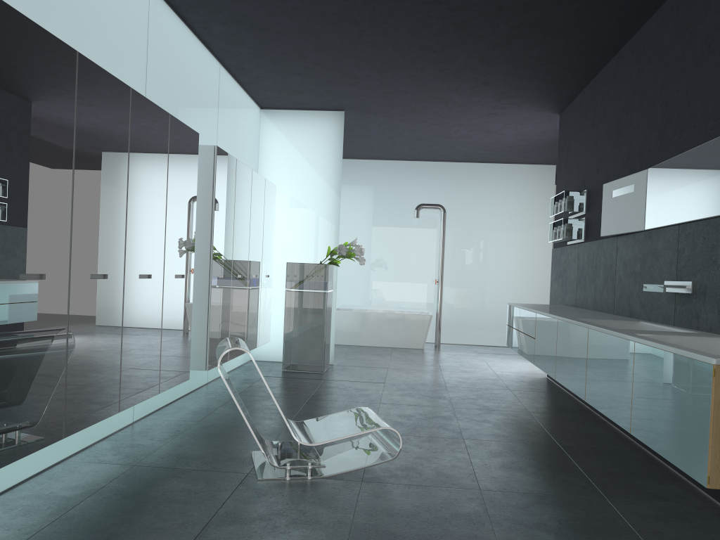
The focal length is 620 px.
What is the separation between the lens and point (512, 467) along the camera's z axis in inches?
181

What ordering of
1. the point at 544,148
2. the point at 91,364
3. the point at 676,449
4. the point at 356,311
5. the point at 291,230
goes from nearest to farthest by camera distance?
the point at 676,449, the point at 91,364, the point at 291,230, the point at 544,148, the point at 356,311

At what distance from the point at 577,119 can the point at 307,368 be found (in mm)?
4813

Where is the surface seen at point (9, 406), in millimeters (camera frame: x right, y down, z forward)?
(-1724, 606, 3067)

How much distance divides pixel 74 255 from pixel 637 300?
180 inches

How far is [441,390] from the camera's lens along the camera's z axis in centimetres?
760

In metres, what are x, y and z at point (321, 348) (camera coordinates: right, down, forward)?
(-0.52, 0.88, 8.49)

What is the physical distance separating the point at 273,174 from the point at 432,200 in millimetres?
4578

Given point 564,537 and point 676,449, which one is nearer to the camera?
point 676,449

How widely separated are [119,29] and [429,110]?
5.09 m

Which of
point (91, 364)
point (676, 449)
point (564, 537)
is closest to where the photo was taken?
point (676, 449)

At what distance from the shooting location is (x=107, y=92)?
12.8 feet

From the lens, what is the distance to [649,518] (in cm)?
371

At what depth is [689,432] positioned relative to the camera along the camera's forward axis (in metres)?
2.85

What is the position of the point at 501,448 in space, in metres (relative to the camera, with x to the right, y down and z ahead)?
(1.16, 1.35, 5.11)

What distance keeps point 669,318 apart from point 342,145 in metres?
5.63

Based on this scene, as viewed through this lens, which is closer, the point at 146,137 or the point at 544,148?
the point at 146,137

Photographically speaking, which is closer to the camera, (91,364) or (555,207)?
(91,364)

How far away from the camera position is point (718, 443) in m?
2.66

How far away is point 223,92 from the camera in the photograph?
7.50 metres

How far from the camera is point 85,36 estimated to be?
4.35 m

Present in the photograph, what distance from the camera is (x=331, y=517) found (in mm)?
3514

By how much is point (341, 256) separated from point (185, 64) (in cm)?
326
